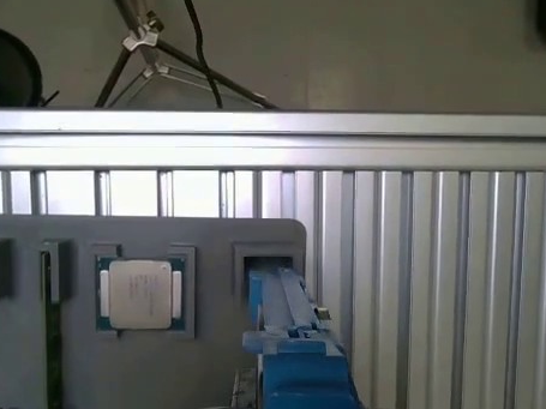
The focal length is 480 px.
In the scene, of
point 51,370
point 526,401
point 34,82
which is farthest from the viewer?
point 34,82

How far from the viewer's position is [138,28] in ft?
2.53

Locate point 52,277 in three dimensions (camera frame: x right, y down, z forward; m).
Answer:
(-0.131, 0.043, 0.274)

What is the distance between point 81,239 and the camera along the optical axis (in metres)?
0.29

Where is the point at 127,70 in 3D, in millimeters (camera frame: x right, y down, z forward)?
(-329, -303, 1086)

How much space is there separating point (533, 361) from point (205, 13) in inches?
41.34

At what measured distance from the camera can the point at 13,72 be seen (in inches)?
42.51

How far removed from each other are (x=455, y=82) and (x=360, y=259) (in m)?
1.03

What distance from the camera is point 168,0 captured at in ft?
3.77

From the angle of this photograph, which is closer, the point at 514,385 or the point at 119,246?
the point at 119,246

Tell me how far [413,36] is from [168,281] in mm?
1107

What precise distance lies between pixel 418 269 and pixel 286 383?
0.24m

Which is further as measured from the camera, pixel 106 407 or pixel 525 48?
pixel 525 48

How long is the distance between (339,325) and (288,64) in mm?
945

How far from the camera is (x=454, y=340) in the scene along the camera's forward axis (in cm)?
33.4

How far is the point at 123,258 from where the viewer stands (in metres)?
0.29

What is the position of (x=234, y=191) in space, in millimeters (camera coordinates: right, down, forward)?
(-26, -8, 318)

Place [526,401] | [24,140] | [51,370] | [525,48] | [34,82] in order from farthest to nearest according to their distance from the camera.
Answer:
1. [525,48]
2. [34,82]
3. [526,401]
4. [24,140]
5. [51,370]

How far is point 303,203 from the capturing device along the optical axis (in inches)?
12.75

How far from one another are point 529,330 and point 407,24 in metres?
1.03

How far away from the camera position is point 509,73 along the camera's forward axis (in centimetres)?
123.2

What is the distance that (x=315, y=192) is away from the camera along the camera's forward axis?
1.070 feet

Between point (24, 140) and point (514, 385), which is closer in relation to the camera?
point (24, 140)
